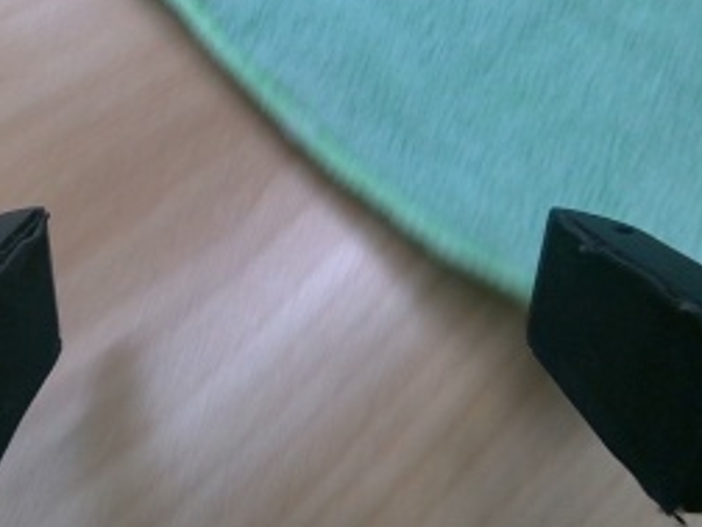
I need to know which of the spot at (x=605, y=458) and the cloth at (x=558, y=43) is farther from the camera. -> the cloth at (x=558, y=43)
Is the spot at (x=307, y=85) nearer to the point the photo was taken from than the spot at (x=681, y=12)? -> yes
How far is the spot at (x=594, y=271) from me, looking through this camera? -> ~9 centimetres
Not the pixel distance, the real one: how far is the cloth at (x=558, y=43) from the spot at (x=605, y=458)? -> ~10 centimetres
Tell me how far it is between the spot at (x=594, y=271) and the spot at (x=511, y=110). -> ~7 centimetres
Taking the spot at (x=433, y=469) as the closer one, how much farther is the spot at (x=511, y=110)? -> ~4 centimetres
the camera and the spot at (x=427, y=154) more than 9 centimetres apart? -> yes
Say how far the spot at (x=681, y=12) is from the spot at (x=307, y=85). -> ~10 centimetres
